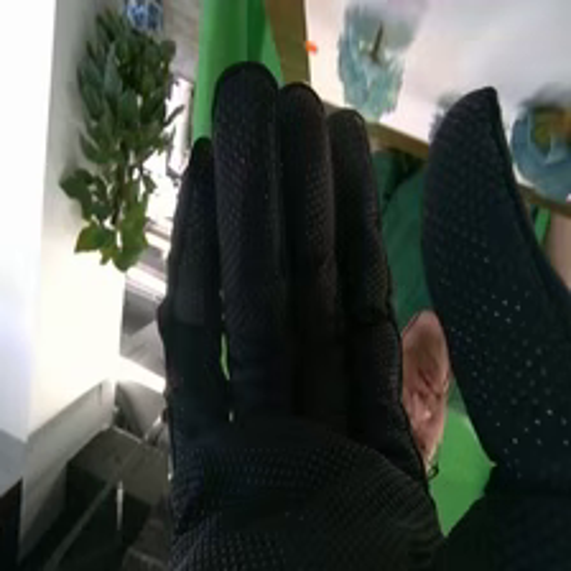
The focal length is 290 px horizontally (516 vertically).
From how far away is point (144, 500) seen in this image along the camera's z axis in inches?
89.77

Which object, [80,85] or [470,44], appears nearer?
[470,44]

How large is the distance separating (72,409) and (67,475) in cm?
32.2

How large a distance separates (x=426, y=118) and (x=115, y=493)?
2757mm

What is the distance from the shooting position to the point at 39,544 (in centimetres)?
222.6

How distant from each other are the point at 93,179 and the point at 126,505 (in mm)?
1544

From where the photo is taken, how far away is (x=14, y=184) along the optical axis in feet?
6.831

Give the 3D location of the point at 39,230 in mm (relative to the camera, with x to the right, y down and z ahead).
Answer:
(-1844, -221, 2115)

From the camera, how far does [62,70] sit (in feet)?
6.974

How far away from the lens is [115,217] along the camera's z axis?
249.9 cm

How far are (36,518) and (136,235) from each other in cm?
146.5

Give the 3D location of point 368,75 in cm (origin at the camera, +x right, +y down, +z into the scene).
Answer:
(5.0, -7.4, 18.1)

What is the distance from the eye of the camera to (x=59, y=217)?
224.0cm

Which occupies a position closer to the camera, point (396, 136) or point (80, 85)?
point (396, 136)

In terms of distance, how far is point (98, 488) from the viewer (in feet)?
7.770

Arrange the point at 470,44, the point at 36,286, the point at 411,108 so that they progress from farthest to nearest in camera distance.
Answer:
the point at 36,286 → the point at 411,108 → the point at 470,44

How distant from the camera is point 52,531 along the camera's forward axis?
227.7cm

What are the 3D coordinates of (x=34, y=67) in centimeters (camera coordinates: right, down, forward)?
(-179.9, -86.2, 202.6)

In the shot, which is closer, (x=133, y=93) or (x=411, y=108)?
(x=411, y=108)

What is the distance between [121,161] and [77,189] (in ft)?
1.146

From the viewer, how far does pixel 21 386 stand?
2190 millimetres

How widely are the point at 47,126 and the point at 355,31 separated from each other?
2.658 meters

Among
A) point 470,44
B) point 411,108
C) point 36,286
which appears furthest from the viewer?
point 36,286
